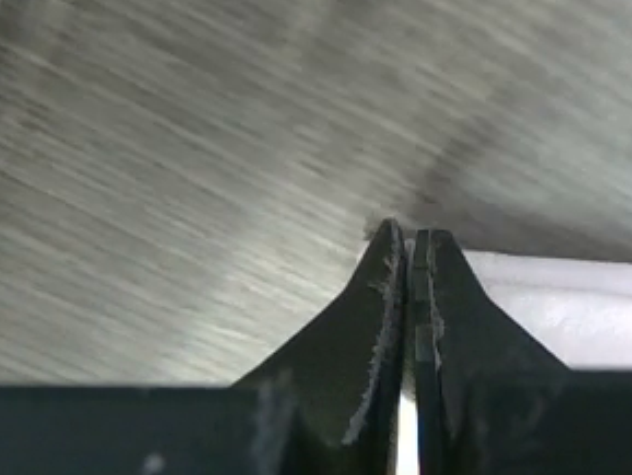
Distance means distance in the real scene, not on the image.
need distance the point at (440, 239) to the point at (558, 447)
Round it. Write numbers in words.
Ten centimetres
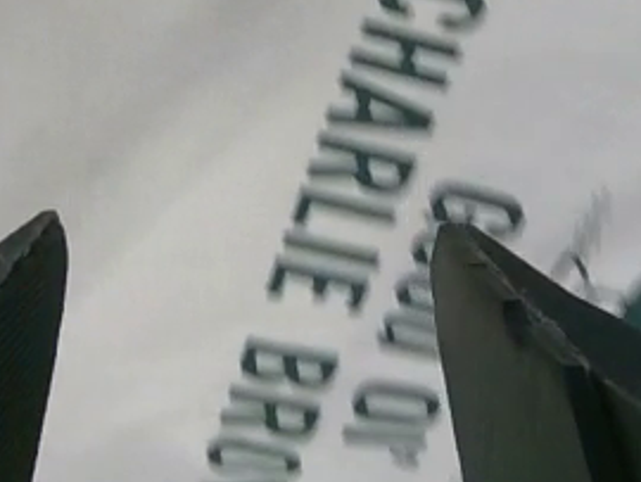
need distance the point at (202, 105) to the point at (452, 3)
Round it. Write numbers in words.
Seven centimetres
